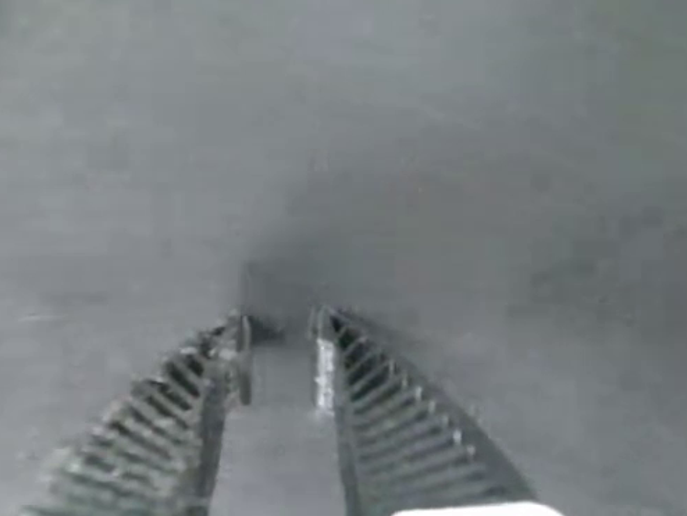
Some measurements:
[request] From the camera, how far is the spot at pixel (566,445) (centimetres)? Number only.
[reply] 14
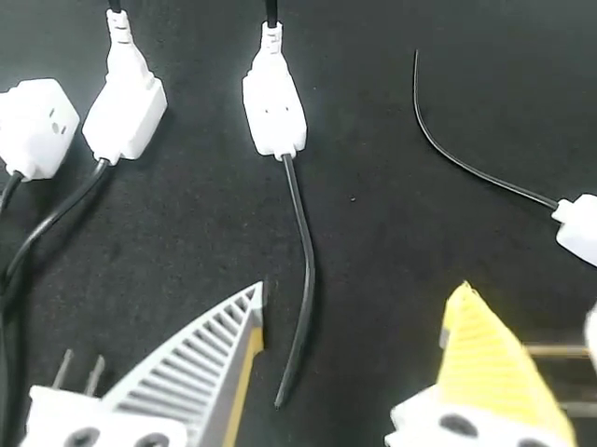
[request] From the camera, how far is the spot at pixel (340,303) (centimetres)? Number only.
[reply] 20
